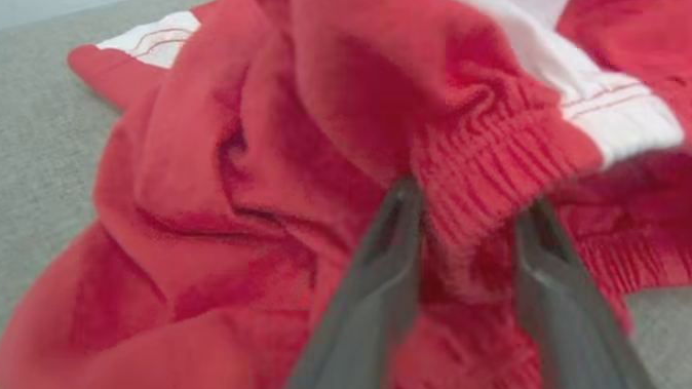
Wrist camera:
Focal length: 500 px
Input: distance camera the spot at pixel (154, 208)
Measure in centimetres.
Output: The spot at pixel (154, 208) sits about 13.6 centimetres away.
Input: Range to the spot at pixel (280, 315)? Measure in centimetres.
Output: Somewhere near 12.6 centimetres.
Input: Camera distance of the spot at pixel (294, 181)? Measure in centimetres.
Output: I'd say 12.6 centimetres.
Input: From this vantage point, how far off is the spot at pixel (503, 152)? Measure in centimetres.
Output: It's 9.1 centimetres away.
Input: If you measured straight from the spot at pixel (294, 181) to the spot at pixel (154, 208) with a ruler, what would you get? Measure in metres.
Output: Around 0.037 metres.
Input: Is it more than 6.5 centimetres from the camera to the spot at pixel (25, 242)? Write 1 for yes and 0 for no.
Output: 1
